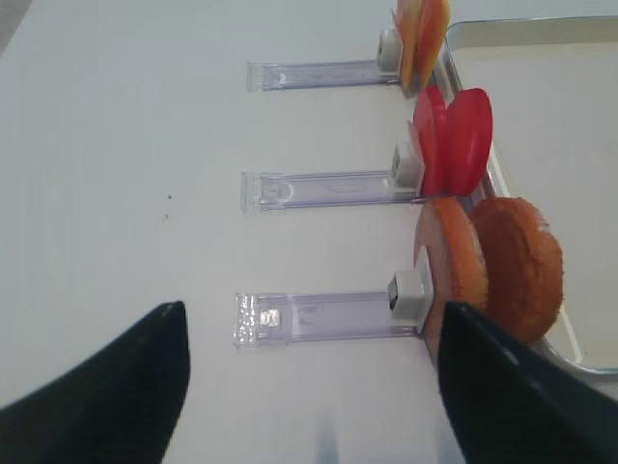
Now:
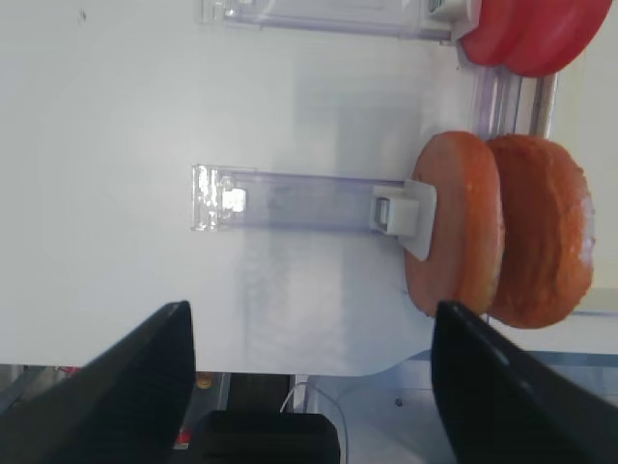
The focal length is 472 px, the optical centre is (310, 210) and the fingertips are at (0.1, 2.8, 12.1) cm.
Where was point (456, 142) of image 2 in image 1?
[434, 207]
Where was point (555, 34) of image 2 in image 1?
[468, 160]
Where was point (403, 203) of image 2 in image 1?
[406, 274]
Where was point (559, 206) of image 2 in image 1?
[523, 227]
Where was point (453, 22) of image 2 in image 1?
[414, 185]
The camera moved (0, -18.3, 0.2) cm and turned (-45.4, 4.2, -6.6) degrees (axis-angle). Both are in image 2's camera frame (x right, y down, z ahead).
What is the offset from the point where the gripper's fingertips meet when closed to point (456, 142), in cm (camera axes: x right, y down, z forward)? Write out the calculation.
In image 1: (434, 207)
Lens distortion: small
With the camera's turn undone = (434, 207) rotated by (45.4, -4.2, 6.6) degrees = (466, -245)
Parallax in y = -245 - 142 = -387 px
Pixels from centre = -245 - 210 = -455 px
Depth = (focal length · move down - pixels from centre · move ahead) / parallax = (472 · (-18.3) - (-455) · 0.2) / (-387) = (-8637.6 - (-91)) / (-387) = -8546.6 / (-387) = 22.1 cm
Right of the camera = (x - centre x) · depth / focal length = (456 - 310) · 22.1 / 472 = 6.8 cm
Down from the camera = (y - centre y) · depth / focal length = (142 - 210) · 22.1 / 472 = -3.2 cm
From the fingertips = (right, down, depth) - fingertips = (6.8, -3.2, 22.1) - (0.1, 2.8, 12.1) = (6.7, -6.0, 10.0) cm
Would the fingertips close on that exact spot? no
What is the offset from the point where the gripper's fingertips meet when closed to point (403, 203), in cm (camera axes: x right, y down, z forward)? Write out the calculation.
In image 1: (406, 274)
Lens distortion: small
With the camera's turn undone = (406, 274) rotated by (45.4, -4.2, 6.6) degrees = (403, -139)
Parallax in y = -139 - 203 = -342 px
Pixels from centre = -139 - 210 = -349 px
Depth = (focal length · move down - pixels from centre · move ahead) / parallax = (472 · (-18.3) - (-349) · 0.2) / (-342) = (-8637.6 - (-69.8)) / (-342) = -8567.8 / (-342) = 25.1 cm
Right of the camera = (x - centre x) · depth / focal length = (403 - 310) · 25.1 / 472 = 4.9 cm
Down from the camera = (y - centre y) · depth / focal length = (203 - 210) · 25.1 / 472 = -0.4 cm
From the fingertips = (right, down, depth) - fingertips = (4.9, -0.4, 25.1) - (0.1, 2.8, 12.1) = (4.8, -3.2, 13.0) cm
Would the fingertips close on that exact spot? no
